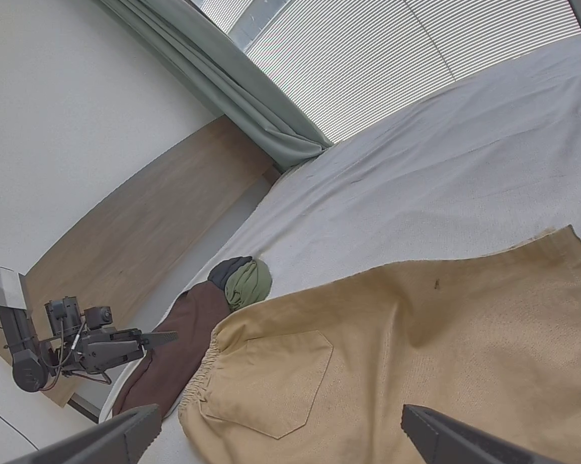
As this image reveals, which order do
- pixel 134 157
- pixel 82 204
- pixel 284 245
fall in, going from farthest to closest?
pixel 134 157
pixel 82 204
pixel 284 245

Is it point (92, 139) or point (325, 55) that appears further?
point (325, 55)

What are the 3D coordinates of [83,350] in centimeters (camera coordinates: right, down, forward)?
(-26.2, 13.9, 24.7)

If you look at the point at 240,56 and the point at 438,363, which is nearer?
the point at 438,363

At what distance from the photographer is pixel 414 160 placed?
1.669ft

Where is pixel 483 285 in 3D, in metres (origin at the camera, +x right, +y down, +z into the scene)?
(0.163, 0.039, 0.187)

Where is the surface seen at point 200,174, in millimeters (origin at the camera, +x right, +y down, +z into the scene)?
(-416, -279, 1186)

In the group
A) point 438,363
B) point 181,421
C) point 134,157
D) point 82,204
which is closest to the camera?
point 438,363

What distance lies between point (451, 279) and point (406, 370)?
0.09 meters

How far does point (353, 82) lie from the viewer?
3.632ft

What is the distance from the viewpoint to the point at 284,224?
70.9 cm

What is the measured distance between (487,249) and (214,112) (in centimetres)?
146.5

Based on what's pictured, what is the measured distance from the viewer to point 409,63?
3.154ft

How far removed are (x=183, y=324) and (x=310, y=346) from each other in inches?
13.99

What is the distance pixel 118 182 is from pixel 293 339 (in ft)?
3.45

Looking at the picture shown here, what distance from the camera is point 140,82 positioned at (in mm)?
1168

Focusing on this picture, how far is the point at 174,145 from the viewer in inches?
45.47

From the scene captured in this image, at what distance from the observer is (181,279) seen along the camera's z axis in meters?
0.99

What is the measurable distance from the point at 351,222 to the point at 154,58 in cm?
153.5

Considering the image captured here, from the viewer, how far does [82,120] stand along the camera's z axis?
3.073 ft

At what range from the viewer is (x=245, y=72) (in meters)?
1.16

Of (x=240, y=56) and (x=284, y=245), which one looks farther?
(x=240, y=56)

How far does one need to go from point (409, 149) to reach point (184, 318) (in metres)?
0.64
